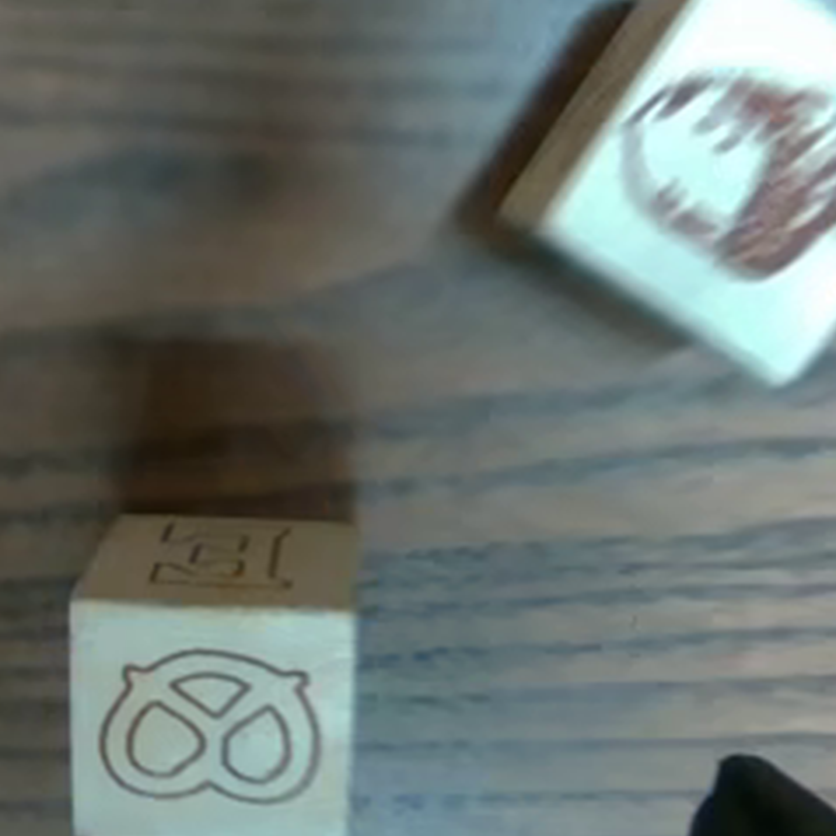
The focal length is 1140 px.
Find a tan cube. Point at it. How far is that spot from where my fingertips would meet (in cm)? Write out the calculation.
Where the fingertips would meet: at (258, 821), depth ≈ 9.5 cm
Tan cube: at (215, 603), depth ≈ 11.9 cm
Ahead = object depth − fingertip depth = 11.9 − 9.5 = 2.4 cm
Right of the fingertips ≈ -0.5 cm
Down from the fingertips ≈ -1.4 cm
Total distance = √(ahead² + right² + down²) = √(2.4² + (-0.5)² + (-1.4)²) = 2.8 cm
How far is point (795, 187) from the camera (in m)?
0.105
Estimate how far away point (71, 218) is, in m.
0.140
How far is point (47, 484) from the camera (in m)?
0.148
